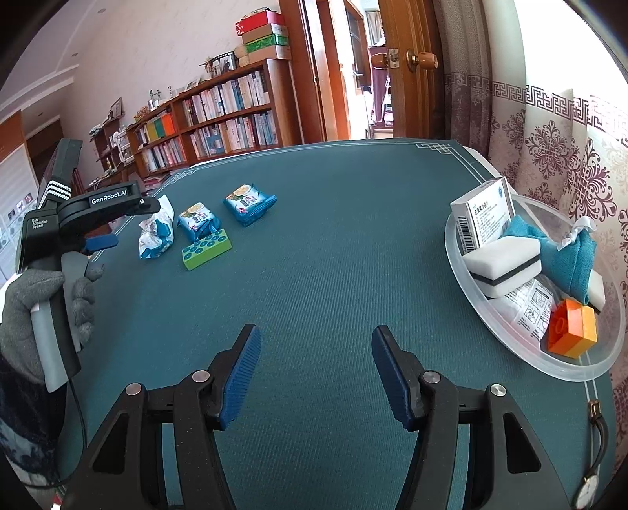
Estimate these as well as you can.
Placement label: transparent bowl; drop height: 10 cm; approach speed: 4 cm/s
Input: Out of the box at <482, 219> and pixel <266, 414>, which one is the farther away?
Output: The box at <482, 219>
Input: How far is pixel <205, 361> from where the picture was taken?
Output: 6.6 inches
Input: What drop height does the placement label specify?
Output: 10 cm
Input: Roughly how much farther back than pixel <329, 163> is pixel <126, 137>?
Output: 43.1 inches
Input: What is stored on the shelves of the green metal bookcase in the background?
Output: Books, but the bookcase is brown wood.
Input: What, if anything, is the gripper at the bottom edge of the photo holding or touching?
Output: The gripper is open and is not holding anything.
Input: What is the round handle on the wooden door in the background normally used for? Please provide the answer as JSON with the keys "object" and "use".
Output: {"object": "door handle", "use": "opening and closing the door"}
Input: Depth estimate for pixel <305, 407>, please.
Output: 5.4 inches
